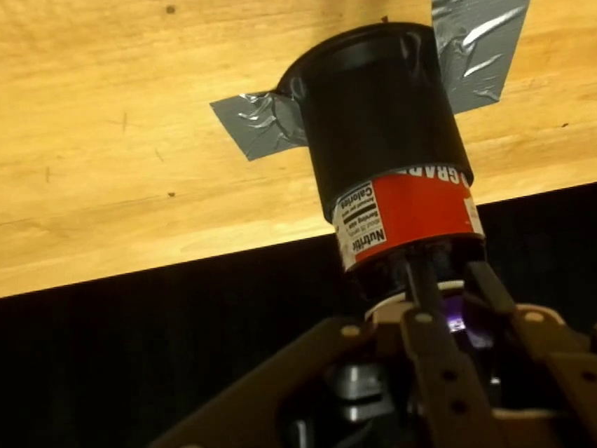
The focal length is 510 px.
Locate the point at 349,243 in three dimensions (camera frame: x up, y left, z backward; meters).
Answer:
(-0.009, -0.024, -0.237)

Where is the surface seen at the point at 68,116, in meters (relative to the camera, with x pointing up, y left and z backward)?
(0.052, 0.110, -0.264)

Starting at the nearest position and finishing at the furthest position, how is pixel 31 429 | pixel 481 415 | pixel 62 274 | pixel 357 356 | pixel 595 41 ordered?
pixel 481 415 → pixel 357 356 → pixel 595 41 → pixel 62 274 → pixel 31 429

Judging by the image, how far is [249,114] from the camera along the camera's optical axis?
0.941 ft

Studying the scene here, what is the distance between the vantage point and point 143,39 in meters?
0.222

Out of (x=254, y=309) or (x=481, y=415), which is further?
(x=254, y=309)

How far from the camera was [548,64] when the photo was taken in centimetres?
28.8

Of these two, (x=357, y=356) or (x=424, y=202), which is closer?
(x=357, y=356)

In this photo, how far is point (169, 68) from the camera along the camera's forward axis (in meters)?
0.242

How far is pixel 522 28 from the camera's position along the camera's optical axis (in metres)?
0.254

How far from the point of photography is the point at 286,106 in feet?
0.914

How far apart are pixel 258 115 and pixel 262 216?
0.500 ft

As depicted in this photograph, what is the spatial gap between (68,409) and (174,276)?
199 mm

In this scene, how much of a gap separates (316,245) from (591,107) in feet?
1.453

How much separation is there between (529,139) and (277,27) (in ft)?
0.805

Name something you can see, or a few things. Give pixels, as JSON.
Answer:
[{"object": "thin pale curve", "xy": [450, 287]}]

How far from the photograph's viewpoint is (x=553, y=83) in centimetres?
31.0

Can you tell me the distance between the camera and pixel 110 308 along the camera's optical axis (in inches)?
27.85
